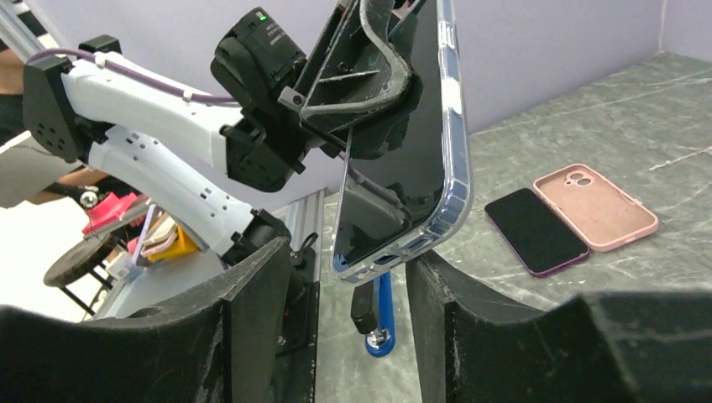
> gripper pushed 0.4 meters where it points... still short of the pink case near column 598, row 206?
No.
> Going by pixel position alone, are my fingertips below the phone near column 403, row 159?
Yes.
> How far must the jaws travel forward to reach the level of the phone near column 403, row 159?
Approximately 0.019 meters.
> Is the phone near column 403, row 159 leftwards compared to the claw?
No.
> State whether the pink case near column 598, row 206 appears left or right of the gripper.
The pink case near column 598, row 206? right.
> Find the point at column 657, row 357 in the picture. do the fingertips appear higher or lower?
The fingertips are higher in the picture.
